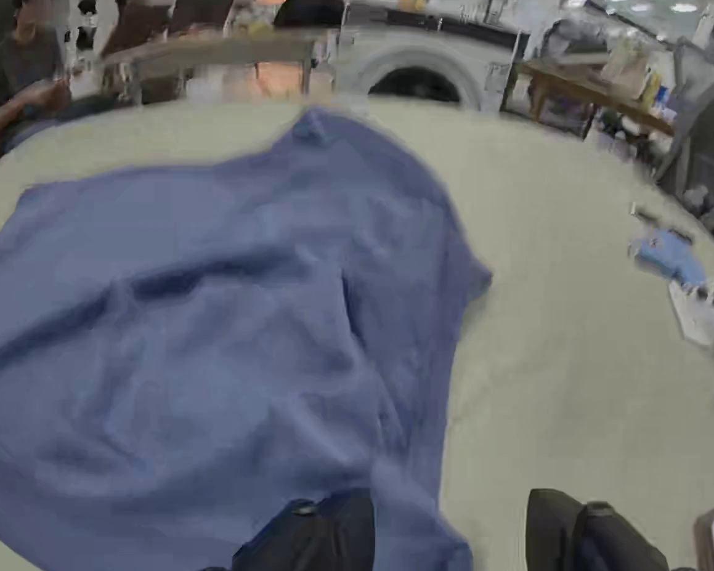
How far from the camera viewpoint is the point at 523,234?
32.6 centimetres

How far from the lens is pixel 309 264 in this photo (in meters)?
0.25

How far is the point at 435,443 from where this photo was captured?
0.16m

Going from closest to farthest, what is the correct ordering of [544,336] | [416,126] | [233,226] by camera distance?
[544,336], [233,226], [416,126]

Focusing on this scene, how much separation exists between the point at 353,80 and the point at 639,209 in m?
1.03

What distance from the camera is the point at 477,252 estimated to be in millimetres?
295

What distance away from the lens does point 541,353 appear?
20.6 cm

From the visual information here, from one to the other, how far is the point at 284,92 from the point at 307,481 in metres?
1.77

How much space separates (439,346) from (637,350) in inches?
6.59

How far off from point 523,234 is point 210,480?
0.34 metres

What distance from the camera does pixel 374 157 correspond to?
1.235ft

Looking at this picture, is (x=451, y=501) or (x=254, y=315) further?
(x=254, y=315)

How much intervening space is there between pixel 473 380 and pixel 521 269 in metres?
0.13

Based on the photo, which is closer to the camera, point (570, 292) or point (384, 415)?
point (384, 415)

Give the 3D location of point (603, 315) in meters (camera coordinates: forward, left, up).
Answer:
(0.239, -0.202, -0.019)

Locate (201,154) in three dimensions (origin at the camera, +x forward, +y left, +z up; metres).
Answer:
(0.479, 0.237, 0.194)

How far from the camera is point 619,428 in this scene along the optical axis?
0.518ft

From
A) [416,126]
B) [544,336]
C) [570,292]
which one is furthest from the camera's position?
[416,126]

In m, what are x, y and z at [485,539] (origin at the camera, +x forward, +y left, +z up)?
(0.121, -0.052, -0.114)

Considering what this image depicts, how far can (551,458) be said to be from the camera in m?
0.15

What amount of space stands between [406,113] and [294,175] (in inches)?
19.74

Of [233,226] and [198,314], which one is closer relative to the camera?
[198,314]

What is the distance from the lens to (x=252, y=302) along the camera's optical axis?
22.2 cm
